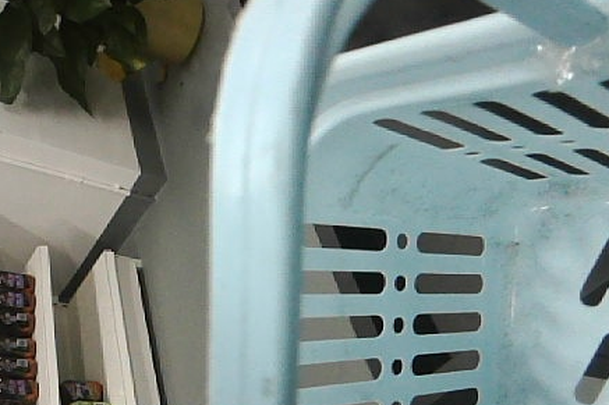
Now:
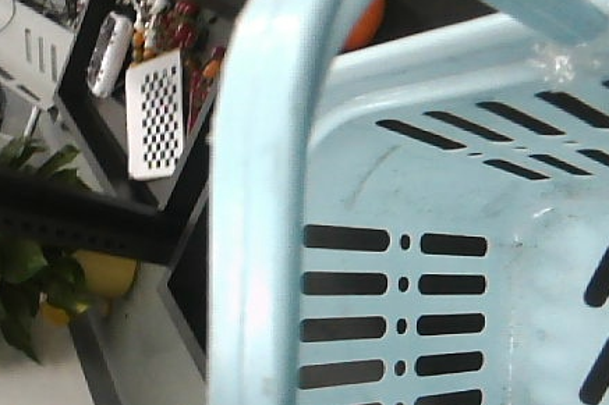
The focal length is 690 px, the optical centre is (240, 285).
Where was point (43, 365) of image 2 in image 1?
[94, 117]
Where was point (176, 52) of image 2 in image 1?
out of view
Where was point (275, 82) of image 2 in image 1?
moved
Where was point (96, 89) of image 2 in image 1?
out of view
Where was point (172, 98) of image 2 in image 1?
out of view
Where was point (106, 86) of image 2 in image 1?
out of view
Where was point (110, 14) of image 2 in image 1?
out of view
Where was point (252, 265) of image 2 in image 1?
moved
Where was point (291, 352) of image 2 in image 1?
moved
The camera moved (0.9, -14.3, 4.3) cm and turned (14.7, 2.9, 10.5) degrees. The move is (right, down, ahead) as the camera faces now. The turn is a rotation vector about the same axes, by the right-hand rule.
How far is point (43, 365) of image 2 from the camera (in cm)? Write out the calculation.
Match in image 1: (94, 117)
Lens distortion: small
Without the rotation = (94, 117) rotated by (-14.7, -2.9, -10.5) degrees = (49, 327)
Shift in y = 327 - 365 = -38 px
Pixels from centre = 327 - 285 = 42 px
Depth = (focal length * move down - pixels from centre * move ahead) / shift = (690 * (-14.3) - 42 * 4.3) / (-38) = (-9867 - 180.6) / (-38) = -10047.6 / (-38) = 264.4 cm
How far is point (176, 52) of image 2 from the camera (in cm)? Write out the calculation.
Match in image 1: out of view, so can't triangulate
Depth by eye ~ 117.9 cm
